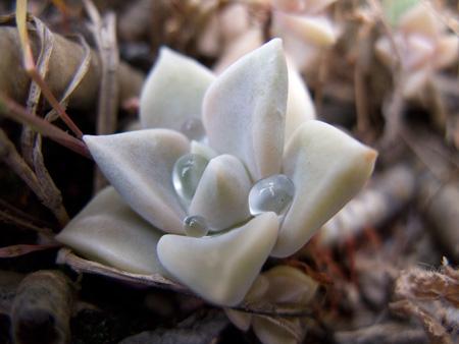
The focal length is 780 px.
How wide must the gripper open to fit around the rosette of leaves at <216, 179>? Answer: 42 millimetres
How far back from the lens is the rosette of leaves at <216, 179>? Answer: 112 millimetres
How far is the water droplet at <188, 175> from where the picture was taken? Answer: 118 millimetres
